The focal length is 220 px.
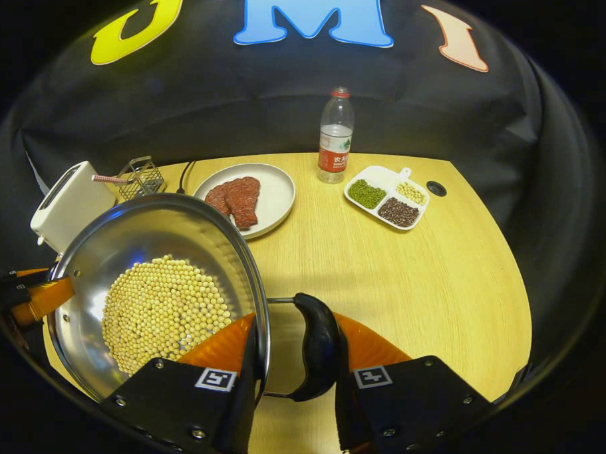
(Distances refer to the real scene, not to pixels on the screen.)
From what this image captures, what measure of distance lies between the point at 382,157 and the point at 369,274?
37.7 cm

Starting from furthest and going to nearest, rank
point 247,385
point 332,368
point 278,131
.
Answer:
point 278,131 → point 332,368 → point 247,385

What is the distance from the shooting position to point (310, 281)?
304 mm

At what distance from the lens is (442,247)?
329 millimetres

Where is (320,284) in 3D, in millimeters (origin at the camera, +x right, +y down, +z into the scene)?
(26, 94, 301)

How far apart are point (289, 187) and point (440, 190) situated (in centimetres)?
35.5

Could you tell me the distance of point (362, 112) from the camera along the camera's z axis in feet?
1.39

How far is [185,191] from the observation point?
16.84 inches

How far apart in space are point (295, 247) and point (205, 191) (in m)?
0.23

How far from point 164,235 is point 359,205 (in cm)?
31.6

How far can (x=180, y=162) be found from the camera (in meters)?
0.50

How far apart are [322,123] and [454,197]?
0.36 meters

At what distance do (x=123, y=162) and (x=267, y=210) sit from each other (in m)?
0.49

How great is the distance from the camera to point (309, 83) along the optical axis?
36.8cm

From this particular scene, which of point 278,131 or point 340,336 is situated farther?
point 278,131

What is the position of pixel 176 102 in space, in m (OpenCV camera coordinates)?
(-0.287, -0.333, 0.350)

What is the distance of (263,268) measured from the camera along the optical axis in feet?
1.05

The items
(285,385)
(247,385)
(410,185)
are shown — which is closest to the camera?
(247,385)

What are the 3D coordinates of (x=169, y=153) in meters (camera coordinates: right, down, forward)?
(-0.357, -0.228, 0.467)

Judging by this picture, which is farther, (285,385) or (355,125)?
(355,125)

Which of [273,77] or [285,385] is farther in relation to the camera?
[273,77]

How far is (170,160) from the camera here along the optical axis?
0.49m

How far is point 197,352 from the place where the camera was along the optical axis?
0.08 m
